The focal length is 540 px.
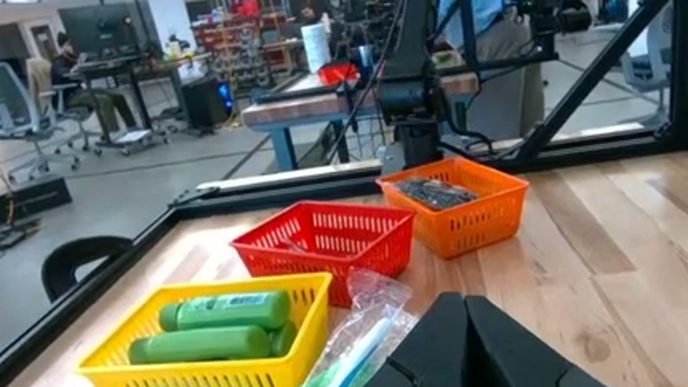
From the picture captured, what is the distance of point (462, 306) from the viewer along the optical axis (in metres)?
0.094

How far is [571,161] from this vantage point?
70.4 centimetres

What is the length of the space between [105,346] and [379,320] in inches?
8.53

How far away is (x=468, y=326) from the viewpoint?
8.6 cm

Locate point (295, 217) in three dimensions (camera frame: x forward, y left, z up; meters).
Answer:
(0.585, 0.050, -0.026)

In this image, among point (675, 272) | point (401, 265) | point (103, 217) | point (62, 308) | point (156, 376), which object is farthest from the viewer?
point (103, 217)

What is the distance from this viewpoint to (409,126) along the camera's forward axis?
2.371 feet

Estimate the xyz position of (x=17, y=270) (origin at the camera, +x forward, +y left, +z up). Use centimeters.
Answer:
(305.7, 172.4, -41.9)

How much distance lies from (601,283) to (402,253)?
18.2cm

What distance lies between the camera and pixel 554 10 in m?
1.587

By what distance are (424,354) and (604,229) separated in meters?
0.505

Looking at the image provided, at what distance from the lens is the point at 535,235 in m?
0.533

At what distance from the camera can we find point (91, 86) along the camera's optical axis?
455.3cm

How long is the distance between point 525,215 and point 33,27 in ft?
15.729

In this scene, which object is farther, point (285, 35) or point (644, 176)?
point (285, 35)

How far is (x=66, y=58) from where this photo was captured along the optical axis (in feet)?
14.617

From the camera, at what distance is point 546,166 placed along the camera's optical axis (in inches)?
27.90

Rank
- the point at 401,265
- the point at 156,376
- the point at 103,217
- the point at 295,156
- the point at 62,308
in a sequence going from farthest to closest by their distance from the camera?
the point at 103,217
the point at 295,156
the point at 62,308
the point at 401,265
the point at 156,376

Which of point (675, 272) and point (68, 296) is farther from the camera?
point (68, 296)

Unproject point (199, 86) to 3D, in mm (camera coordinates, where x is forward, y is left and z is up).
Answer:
(4469, 1116, 828)

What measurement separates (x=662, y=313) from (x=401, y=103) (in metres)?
0.429

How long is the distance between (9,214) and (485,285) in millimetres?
4008

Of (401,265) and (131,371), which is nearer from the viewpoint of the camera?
(131,371)
